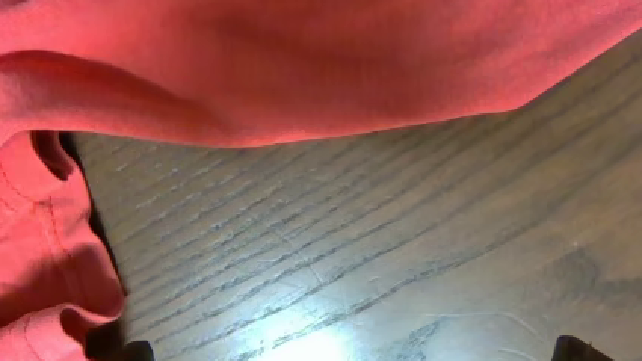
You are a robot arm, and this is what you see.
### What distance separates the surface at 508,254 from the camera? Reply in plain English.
Somewhere near 16.6 centimeters.

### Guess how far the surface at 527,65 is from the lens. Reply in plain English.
I'd estimate 15.6 centimeters.

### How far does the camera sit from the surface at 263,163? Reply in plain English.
The depth is 16.6 centimeters.

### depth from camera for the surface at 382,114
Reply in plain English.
16.0 centimeters from the camera.

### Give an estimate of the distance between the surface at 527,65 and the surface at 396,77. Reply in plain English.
Roughly 4.3 centimeters.

